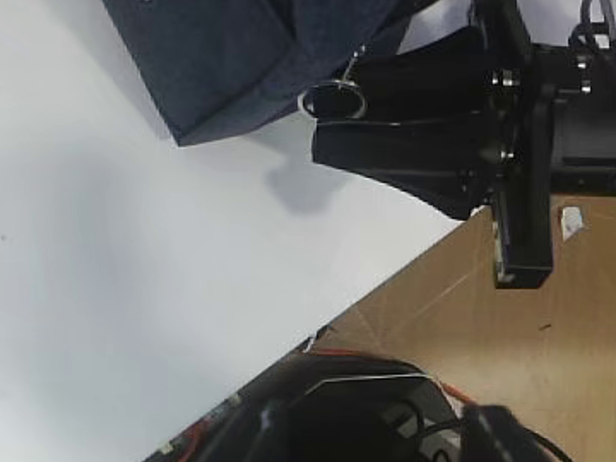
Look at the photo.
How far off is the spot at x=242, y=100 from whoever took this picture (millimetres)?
315 mm
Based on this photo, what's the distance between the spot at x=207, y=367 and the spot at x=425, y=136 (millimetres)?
160 mm
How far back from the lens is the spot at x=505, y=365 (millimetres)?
1279 mm
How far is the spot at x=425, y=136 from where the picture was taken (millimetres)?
279 mm
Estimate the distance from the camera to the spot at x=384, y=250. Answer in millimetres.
411 mm
